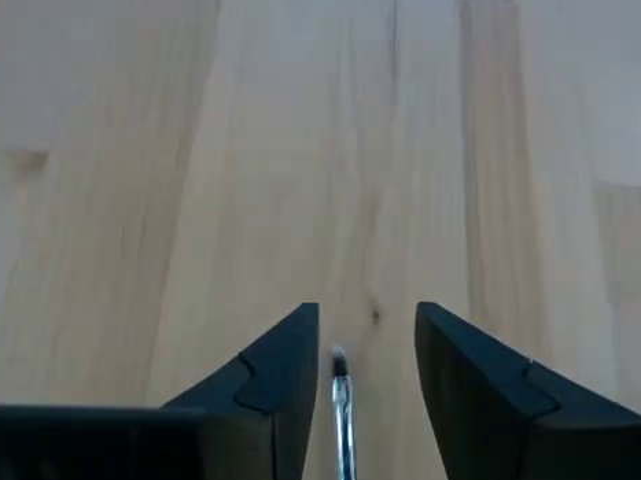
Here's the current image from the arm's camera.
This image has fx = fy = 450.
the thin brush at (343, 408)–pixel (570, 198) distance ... 10.5 centimetres
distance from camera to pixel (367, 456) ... 12.1 centimetres
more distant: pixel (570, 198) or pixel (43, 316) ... pixel (570, 198)
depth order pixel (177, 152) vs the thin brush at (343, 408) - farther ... pixel (177, 152)
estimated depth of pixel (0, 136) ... 14.4 centimetres
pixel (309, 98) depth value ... 16.1 centimetres
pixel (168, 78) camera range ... 15.7 centimetres
